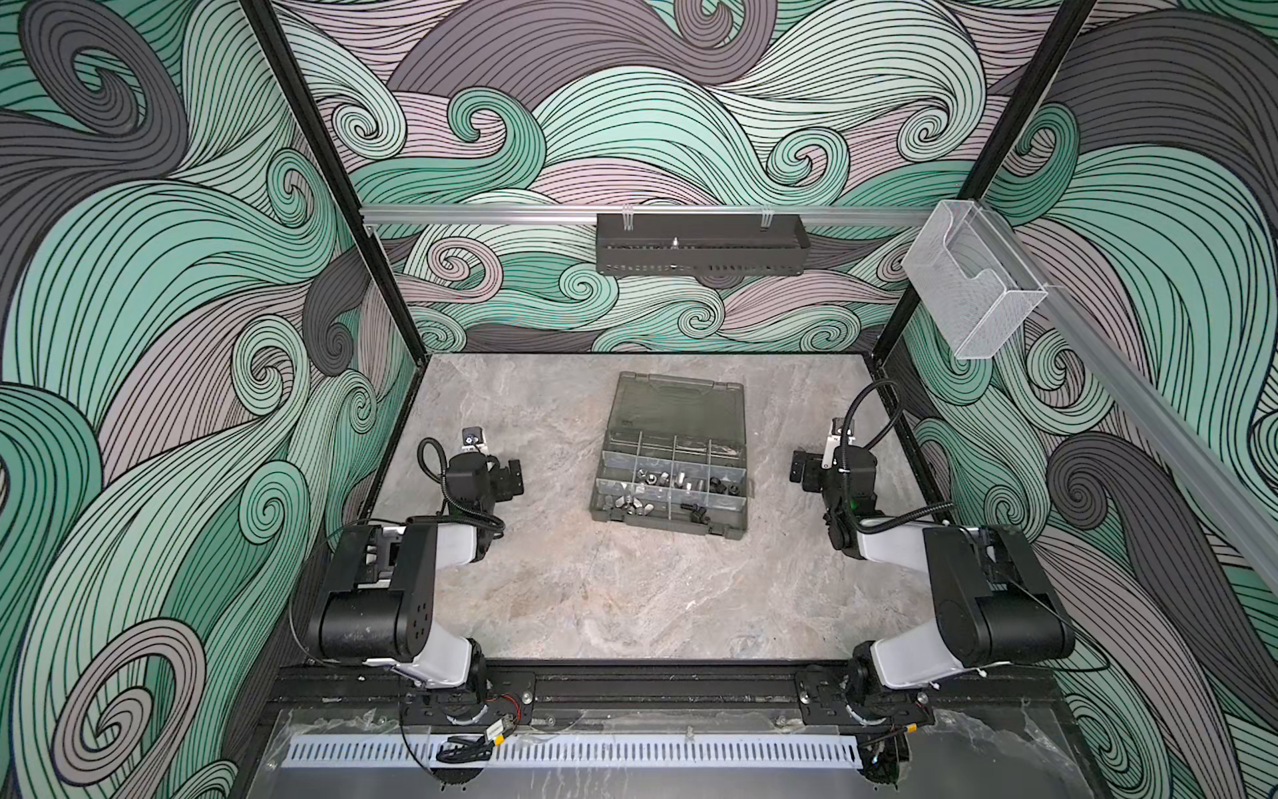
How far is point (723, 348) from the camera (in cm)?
126.2
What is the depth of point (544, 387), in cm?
117.6
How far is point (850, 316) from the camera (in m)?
1.205
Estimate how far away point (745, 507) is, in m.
0.929
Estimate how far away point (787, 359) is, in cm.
122.9
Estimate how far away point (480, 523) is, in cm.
71.6
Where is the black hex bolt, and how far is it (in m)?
(697, 516), 0.934 m
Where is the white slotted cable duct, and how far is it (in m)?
(500, 750), 0.712 m
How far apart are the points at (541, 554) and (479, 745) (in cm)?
29.6
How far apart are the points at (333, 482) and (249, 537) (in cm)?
20.8
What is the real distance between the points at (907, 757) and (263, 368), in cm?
112.9
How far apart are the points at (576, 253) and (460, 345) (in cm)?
42.1
